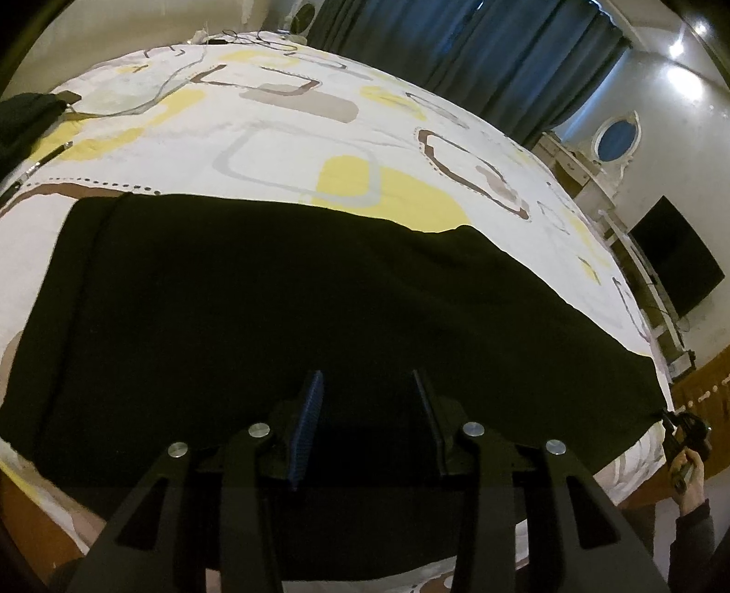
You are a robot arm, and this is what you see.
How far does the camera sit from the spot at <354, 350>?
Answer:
About 0.141 m
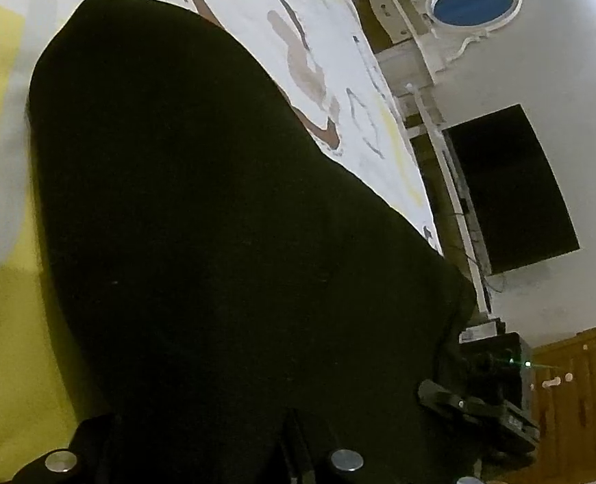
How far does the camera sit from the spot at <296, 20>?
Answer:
About 0.491 m
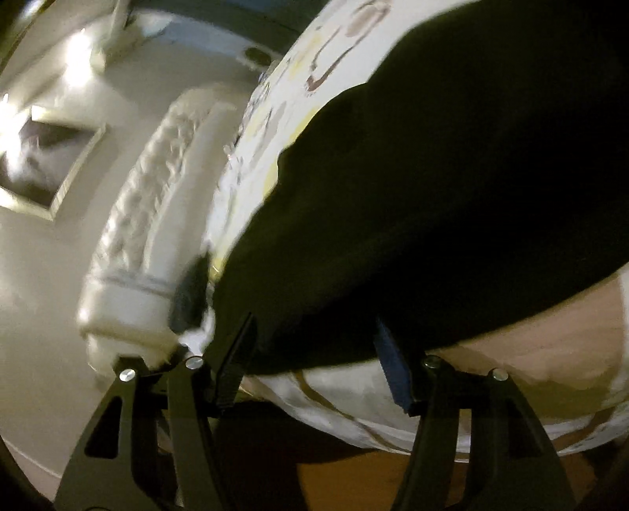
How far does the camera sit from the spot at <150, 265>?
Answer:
About 0.891 m
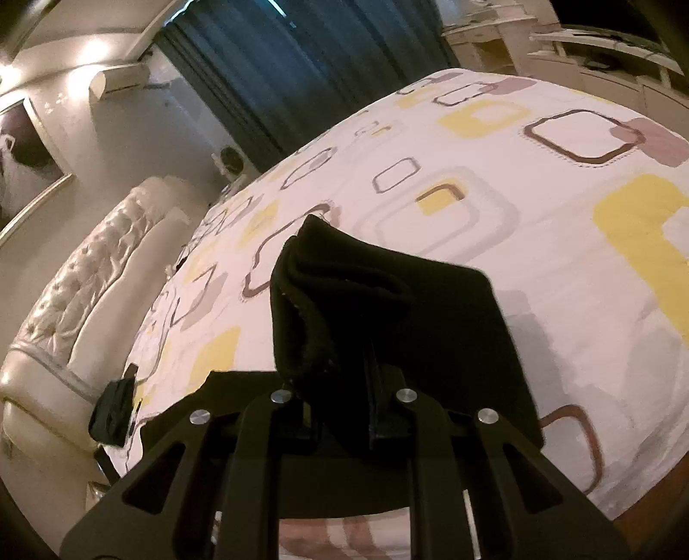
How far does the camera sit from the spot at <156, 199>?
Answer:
About 1.385 m
